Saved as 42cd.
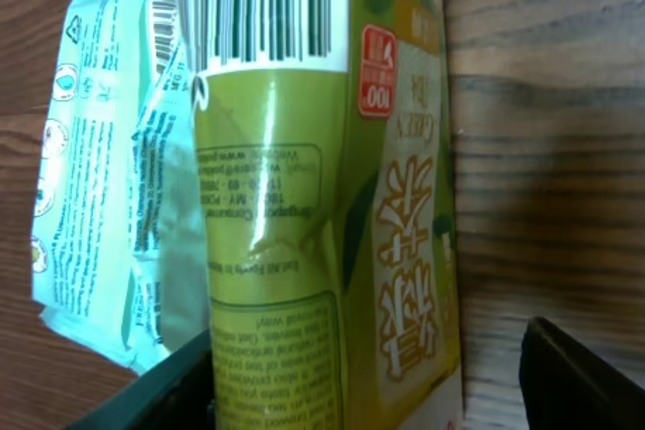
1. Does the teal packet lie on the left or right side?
Left.
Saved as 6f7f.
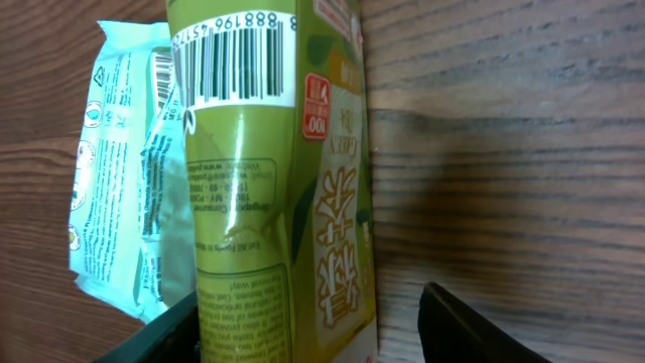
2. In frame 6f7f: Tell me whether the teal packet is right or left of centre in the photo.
Left.
